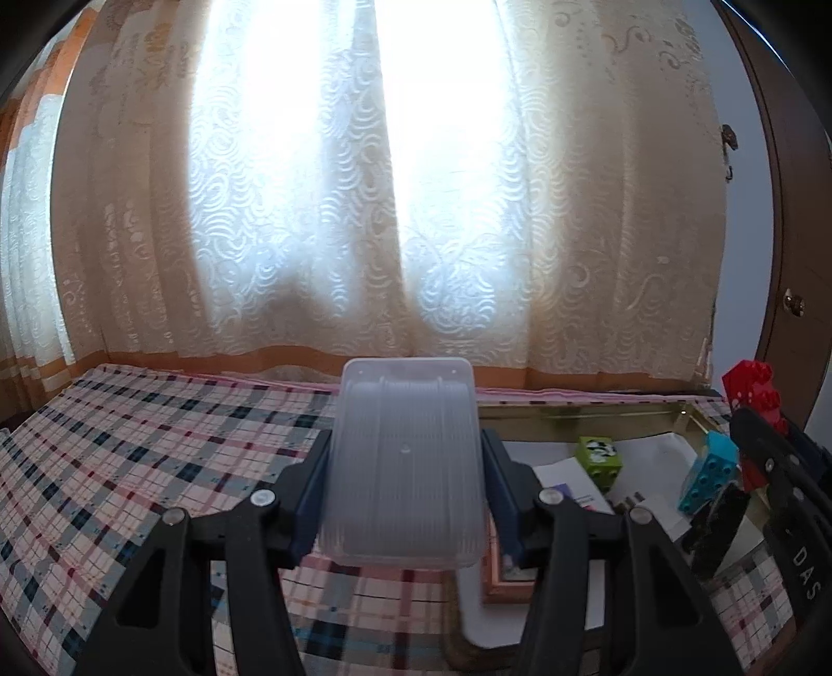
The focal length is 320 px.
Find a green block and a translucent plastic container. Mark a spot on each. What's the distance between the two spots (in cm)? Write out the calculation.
Green block: at (600, 455), depth ≈ 21.3 cm
Translucent plastic container: at (400, 462), depth ≈ 9.9 cm
Offset in the image plane ≈ 16.4 cm
Depth offset = 21.3 − 9.9 = 11.4 cm
Straight-line distance = √(offset in the image plane² + depth offset²) = √(16.4² + 11.4²) = 20.0 cm
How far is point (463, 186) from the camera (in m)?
0.284
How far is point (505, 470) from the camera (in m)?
0.088
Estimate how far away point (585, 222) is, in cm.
29.0
